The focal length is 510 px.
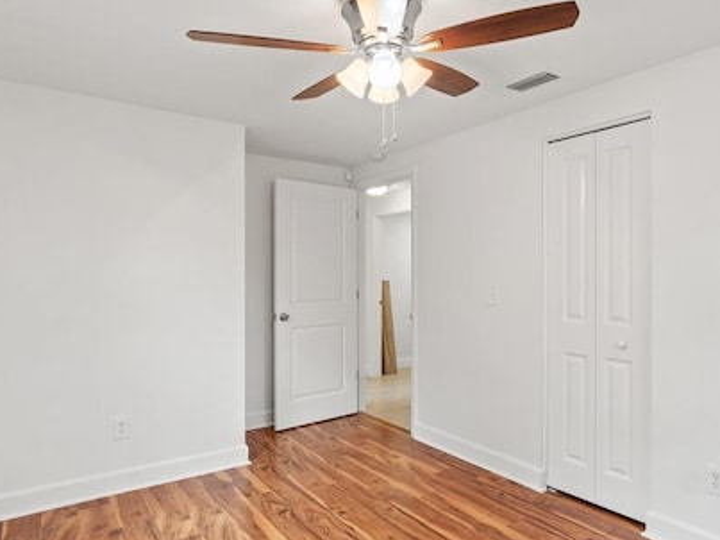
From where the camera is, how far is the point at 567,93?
9.26 ft

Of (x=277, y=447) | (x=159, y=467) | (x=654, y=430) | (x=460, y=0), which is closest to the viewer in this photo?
(x=460, y=0)

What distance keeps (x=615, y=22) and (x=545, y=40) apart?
0.28 meters

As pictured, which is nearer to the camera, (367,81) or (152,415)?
(367,81)

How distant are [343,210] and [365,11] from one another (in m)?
3.03

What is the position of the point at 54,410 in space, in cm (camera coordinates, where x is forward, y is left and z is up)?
(291, 169, -79)

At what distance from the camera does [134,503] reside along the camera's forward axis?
2889 millimetres

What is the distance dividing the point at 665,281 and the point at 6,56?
3.28 metres

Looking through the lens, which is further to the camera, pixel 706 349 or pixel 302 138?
pixel 302 138

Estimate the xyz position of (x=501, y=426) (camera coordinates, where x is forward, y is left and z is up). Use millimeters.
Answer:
(3221, -925, -1023)

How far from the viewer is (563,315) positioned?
2896mm

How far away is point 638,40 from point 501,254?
1.44 m

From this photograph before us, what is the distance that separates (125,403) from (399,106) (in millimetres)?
2416

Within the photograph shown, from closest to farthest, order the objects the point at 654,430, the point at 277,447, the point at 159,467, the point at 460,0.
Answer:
1. the point at 460,0
2. the point at 654,430
3. the point at 159,467
4. the point at 277,447

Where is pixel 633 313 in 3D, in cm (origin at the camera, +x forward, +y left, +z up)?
(256, -142, -23)

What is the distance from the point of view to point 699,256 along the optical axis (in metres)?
2.25

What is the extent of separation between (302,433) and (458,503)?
1641 millimetres

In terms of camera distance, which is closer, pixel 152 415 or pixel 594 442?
pixel 594 442

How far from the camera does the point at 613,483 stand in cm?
260

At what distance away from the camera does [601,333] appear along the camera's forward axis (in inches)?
106

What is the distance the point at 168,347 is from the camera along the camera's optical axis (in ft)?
10.7

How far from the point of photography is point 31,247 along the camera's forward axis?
287 cm

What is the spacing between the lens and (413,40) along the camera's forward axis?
207cm
